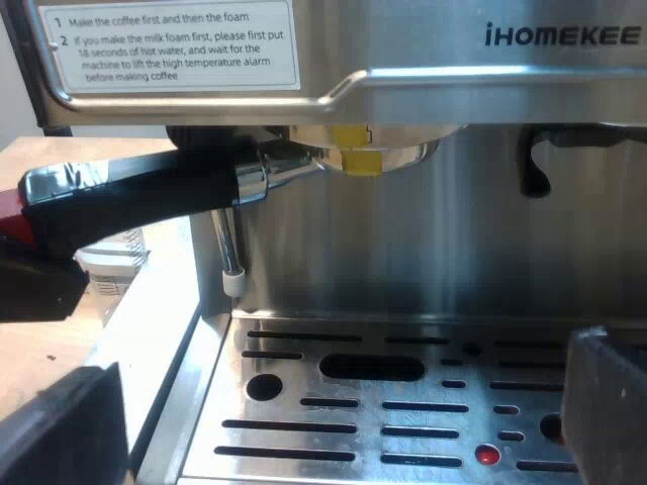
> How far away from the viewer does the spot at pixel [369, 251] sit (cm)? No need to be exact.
34
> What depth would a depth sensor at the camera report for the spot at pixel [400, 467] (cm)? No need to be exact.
28
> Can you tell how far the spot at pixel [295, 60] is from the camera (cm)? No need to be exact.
17
